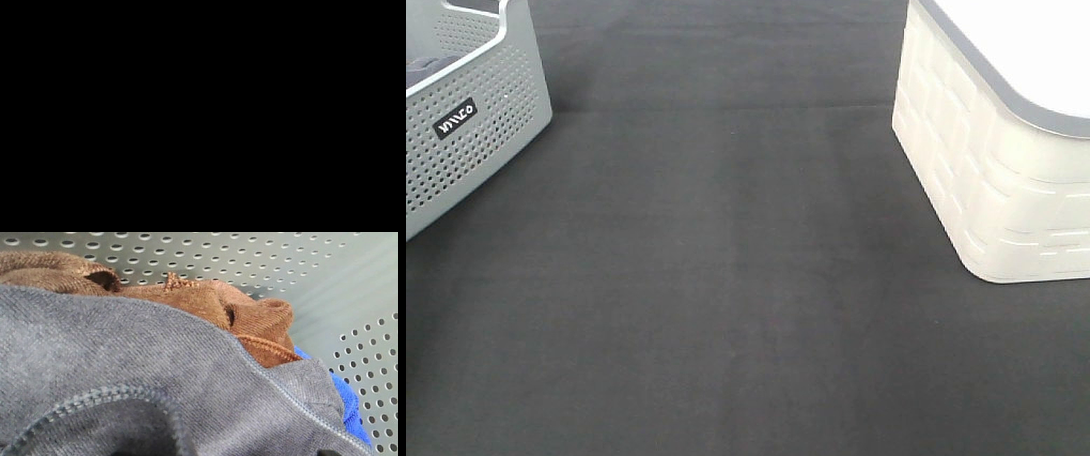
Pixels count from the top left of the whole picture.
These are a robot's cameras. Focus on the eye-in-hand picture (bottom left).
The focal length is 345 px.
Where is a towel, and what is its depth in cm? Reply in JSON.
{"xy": [231, 422], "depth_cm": 18.2}
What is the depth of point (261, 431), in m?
0.192
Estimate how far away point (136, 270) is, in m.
0.181
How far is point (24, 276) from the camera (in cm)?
14.0
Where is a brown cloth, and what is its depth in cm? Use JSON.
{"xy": [245, 316], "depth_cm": 19.7}
